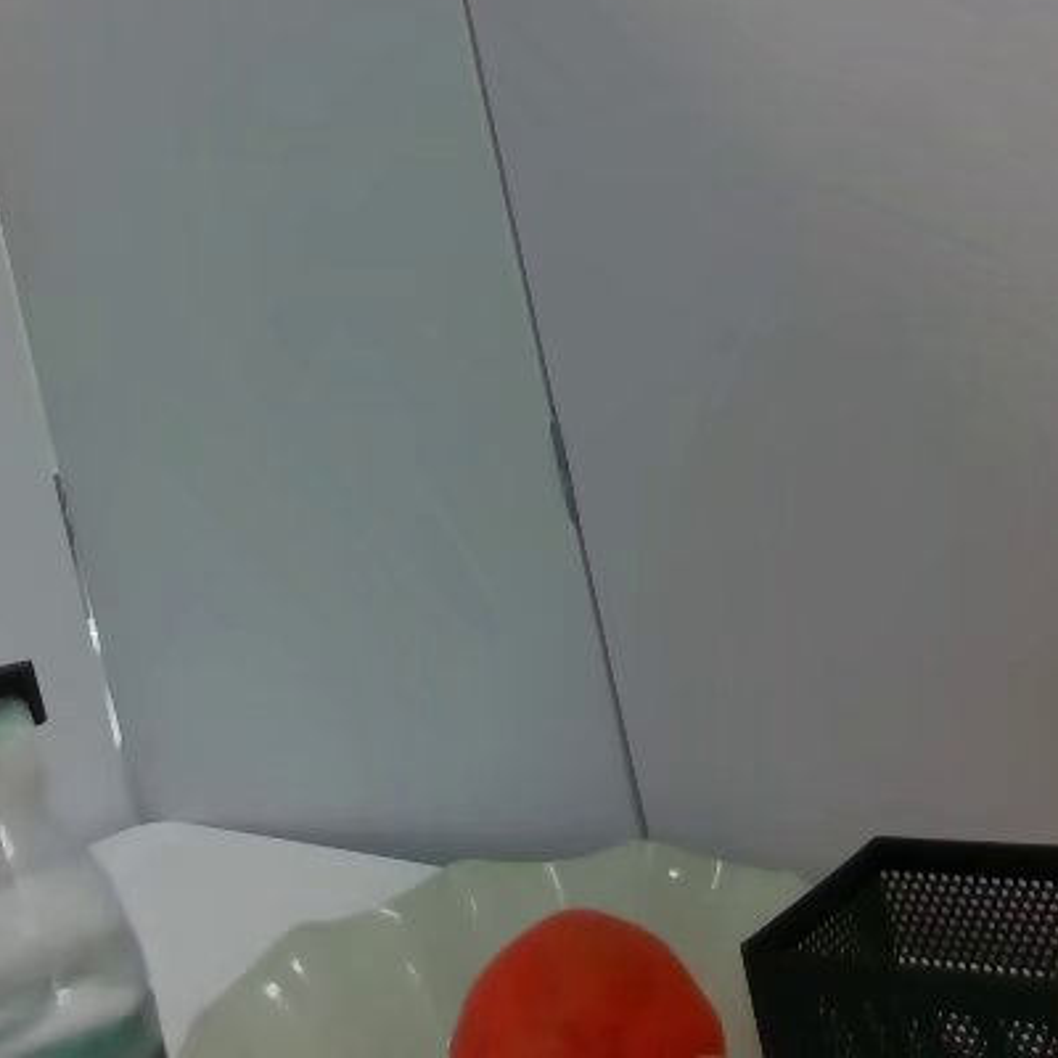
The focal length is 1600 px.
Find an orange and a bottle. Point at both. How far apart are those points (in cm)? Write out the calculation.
Orange: at (585, 985), depth: about 48.2 cm
Bottle: at (33, 953), depth: about 44.9 cm
Gap in the image plane: about 16.0 cm
Depth gap = 48.2 - 44.9 = 3.3 cm
Straight-line distance = sqrt(gap in the image plane^2 + depth gap^2) = sqrt(16.0^2 + 3.3^2) = 16.3 cm
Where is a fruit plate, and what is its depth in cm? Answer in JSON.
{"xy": [368, 985], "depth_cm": 58.5}
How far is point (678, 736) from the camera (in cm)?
70.7
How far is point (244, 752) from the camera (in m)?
0.942
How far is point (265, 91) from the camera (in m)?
0.813
